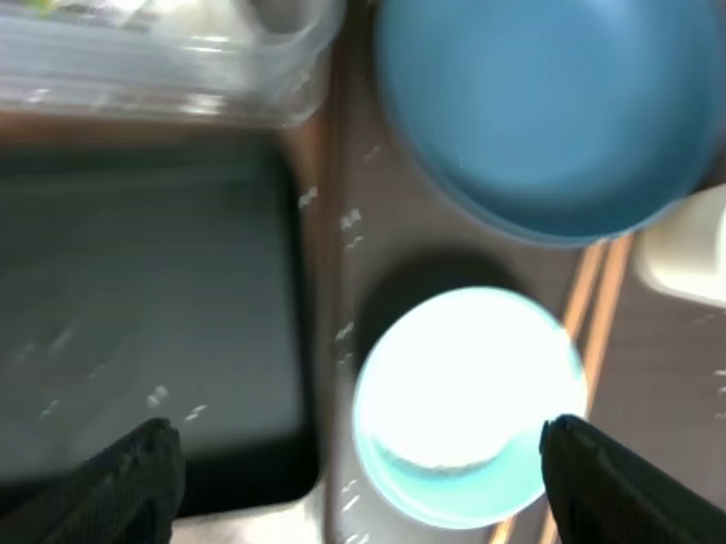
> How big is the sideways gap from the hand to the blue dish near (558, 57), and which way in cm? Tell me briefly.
12.5 centimetres to the right, approximately.
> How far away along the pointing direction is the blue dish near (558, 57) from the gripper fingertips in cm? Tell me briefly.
About 28.5 centimetres, forward only.
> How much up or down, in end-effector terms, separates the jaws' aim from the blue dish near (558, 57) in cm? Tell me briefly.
That's 3.7 centimetres up, gripper frame.
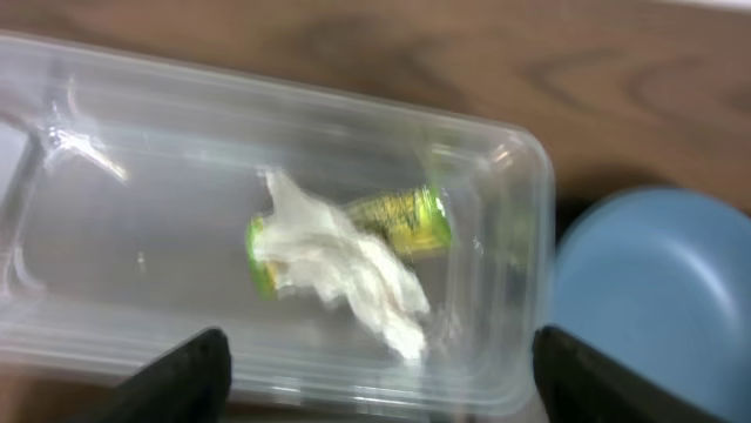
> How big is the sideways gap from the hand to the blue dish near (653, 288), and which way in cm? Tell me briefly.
21.2 centimetres to the right, approximately.
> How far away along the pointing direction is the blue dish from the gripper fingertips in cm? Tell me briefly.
About 16.5 centimetres, forward only.
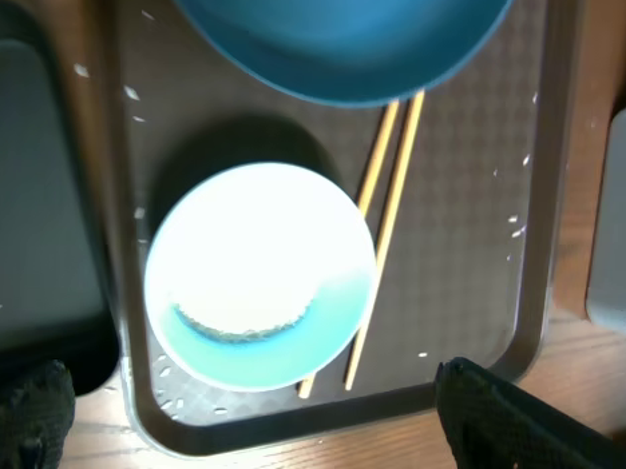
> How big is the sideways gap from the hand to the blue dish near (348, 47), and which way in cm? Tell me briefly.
5.5 centimetres to the right, approximately.
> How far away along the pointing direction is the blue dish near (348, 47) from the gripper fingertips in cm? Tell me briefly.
About 19.5 centimetres, forward only.
